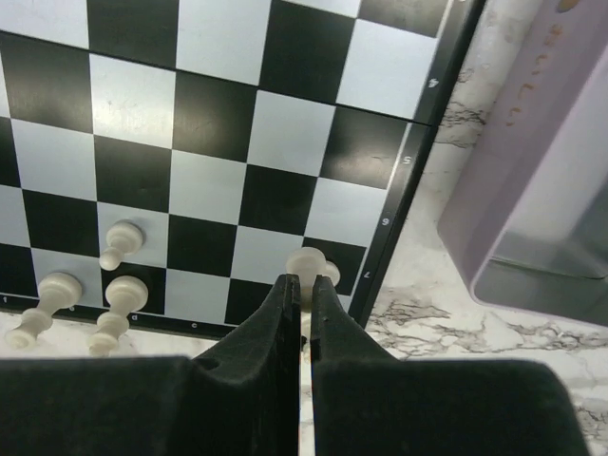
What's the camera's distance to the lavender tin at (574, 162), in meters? 0.194m
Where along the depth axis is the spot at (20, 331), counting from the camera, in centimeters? 17.8cm
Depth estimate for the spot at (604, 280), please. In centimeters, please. 22.9cm
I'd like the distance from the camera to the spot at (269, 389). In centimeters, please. 6.2cm
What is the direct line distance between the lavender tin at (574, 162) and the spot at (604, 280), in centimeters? 8.4cm
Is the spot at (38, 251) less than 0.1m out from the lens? no
